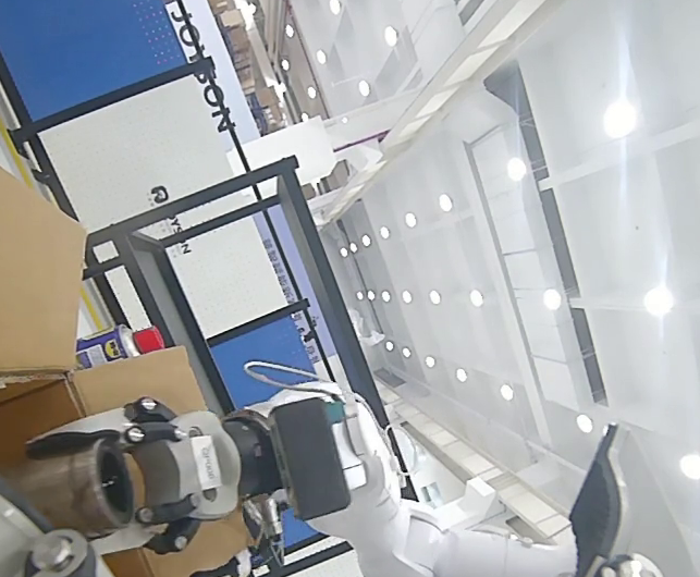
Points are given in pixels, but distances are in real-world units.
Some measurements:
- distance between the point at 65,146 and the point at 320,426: 3.12m
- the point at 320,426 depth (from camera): 0.29m
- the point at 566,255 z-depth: 6.55m
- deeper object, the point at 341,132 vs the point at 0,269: the point at 341,132
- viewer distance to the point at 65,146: 2.92m
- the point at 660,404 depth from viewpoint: 5.57m
